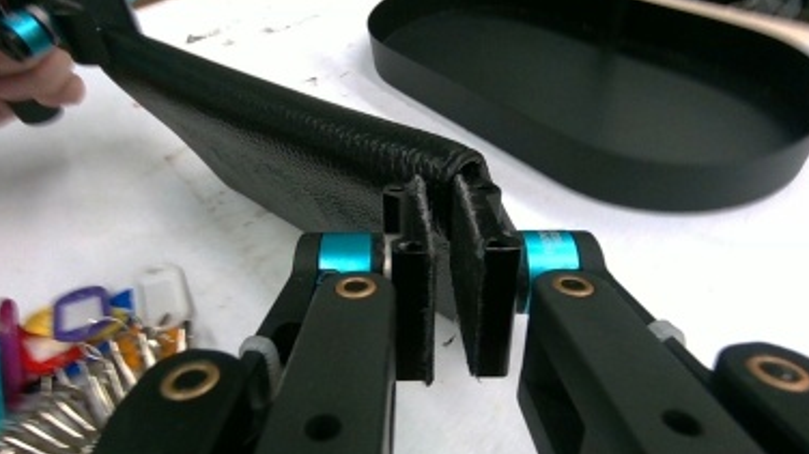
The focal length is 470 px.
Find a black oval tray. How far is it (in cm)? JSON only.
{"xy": [653, 102], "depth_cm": 27.6}
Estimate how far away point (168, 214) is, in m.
0.261
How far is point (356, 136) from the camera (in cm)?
14.0
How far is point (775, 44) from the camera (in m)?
0.256
